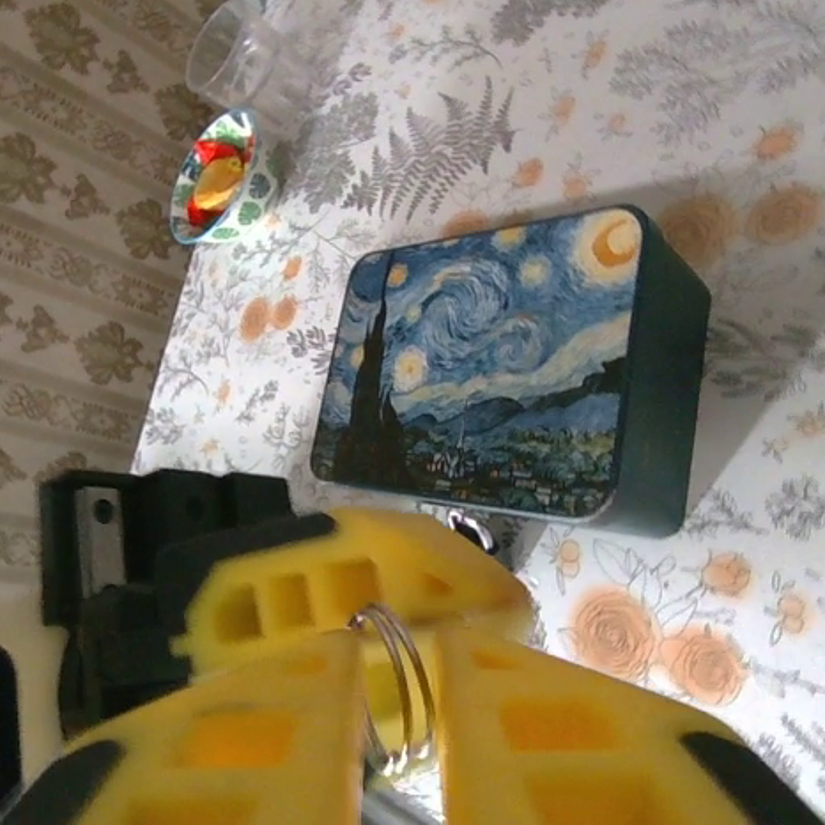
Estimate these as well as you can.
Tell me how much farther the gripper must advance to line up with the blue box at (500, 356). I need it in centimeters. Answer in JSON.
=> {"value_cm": 21.0}
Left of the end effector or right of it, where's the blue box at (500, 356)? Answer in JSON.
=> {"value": "right"}
